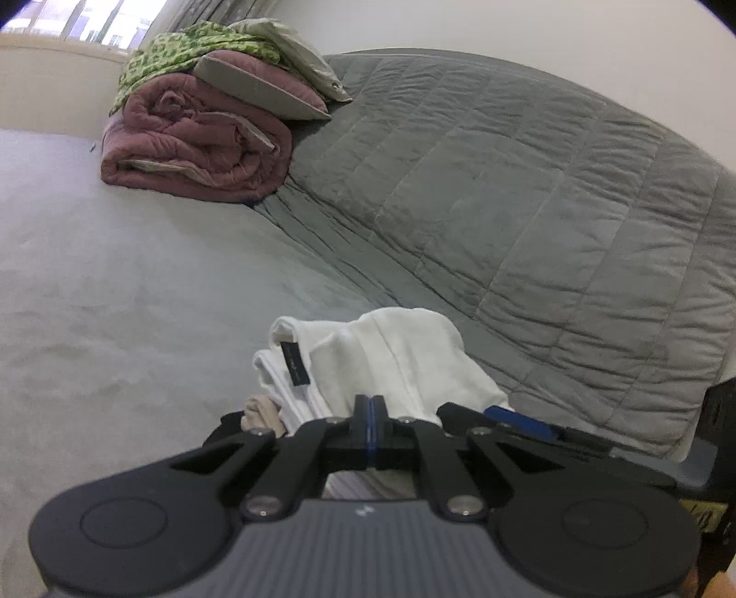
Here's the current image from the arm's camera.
1. Let me know the depth of the surface at (509,61).
A: 11.8 inches
B: 23.5 inches
B
2. I'm trying to tell which is farther from the camera, the surface at (149,332) or the surface at (234,444).
A: the surface at (149,332)
B: the surface at (234,444)
A
3. Compute the depth of the surface at (518,481) in camera coordinates.
A: 2.5 inches
B: 1.8 inches
A
4. I'd like the distance from the camera to the surface at (123,238).
A: 9.1 inches
B: 15.8 inches
C: 27.4 inches
B
5. Please report the distance between the lens and the surface at (134,181).
A: 8.9 inches
B: 24.0 inches
C: 39.2 inches
D: 14.6 inches
B
6. Tell me the distance between the camera and the surface at (424,169).
A: 54.1 inches
B: 25.2 inches
B
